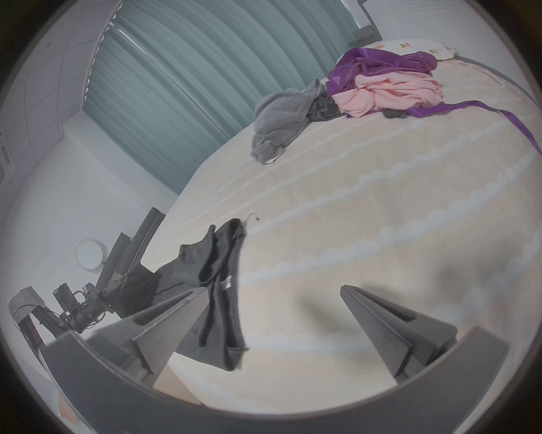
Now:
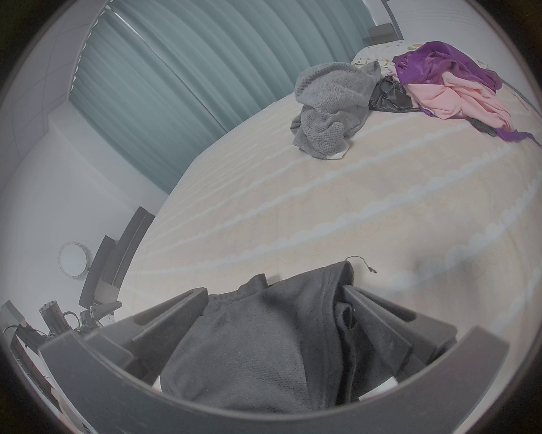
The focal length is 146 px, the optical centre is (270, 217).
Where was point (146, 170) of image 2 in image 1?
[157, 173]
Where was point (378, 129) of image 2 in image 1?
[304, 137]
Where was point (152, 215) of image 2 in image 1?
[164, 215]
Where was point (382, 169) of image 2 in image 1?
[287, 166]
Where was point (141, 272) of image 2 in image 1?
[154, 252]
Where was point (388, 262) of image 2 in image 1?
[265, 215]
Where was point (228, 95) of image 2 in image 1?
[228, 106]
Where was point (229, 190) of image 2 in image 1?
[216, 188]
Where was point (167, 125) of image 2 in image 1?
[175, 133]
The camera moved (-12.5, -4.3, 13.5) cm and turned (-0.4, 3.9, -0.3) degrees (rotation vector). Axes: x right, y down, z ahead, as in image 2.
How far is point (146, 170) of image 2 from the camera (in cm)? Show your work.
In image 1: (157, 173)
Lens distortion: too large to triangulate
Estimated depth: about 176.5 cm
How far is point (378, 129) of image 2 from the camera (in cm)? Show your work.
In image 1: (304, 137)
Lens distortion: too large to triangulate
Estimated depth: about 19.2 cm
